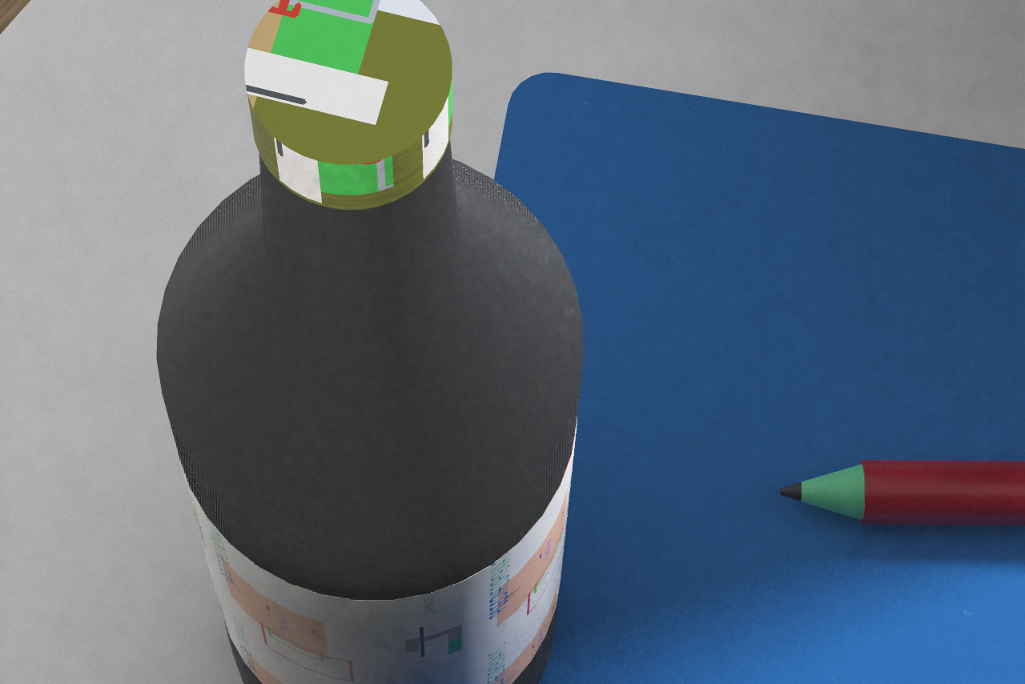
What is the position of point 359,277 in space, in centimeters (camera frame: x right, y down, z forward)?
(-2.4, -1.0, 50.0)

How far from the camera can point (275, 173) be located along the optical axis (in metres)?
0.47

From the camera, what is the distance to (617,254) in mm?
778

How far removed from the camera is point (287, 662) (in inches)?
25.90

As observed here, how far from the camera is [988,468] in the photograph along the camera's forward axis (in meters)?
0.75

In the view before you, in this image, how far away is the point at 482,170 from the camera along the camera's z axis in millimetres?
785

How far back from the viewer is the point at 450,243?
0.51 meters

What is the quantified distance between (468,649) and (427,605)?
0.04m

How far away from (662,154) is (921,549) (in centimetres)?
11.6

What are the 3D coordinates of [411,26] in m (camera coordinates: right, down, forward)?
(-0.015, -0.046, 0.466)

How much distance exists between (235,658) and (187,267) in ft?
0.63

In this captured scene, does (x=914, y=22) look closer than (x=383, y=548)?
No

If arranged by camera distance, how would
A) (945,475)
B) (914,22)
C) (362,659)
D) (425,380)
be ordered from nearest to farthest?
(425,380) < (362,659) < (945,475) < (914,22)

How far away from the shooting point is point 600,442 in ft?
2.50

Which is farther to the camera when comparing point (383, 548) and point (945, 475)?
point (945, 475)

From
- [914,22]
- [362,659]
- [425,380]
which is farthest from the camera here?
[914,22]

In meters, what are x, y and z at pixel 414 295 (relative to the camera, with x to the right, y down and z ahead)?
(-0.016, -0.007, 0.514)

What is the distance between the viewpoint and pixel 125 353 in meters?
0.77

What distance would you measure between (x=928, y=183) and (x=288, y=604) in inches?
9.62

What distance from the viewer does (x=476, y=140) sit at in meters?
0.79

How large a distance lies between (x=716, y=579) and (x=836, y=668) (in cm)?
3.5

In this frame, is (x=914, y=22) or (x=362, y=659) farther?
(x=914, y=22)

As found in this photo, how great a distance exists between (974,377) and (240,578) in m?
0.23
